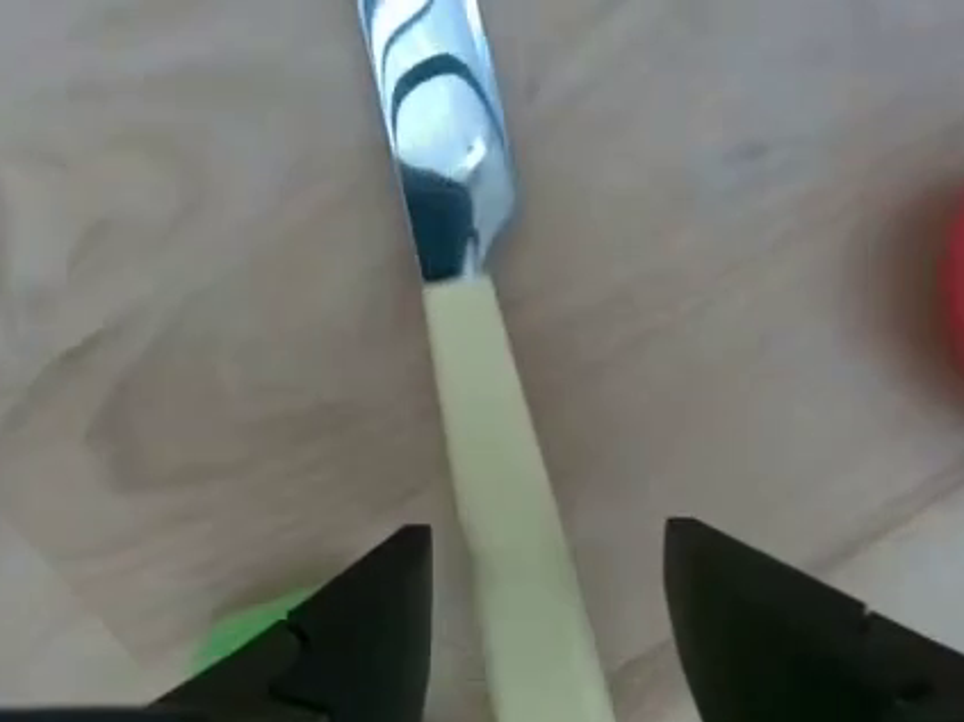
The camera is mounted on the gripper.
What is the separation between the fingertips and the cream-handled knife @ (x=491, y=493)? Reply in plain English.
About 1 centimeter from the cream-handled knife @ (x=491, y=493).

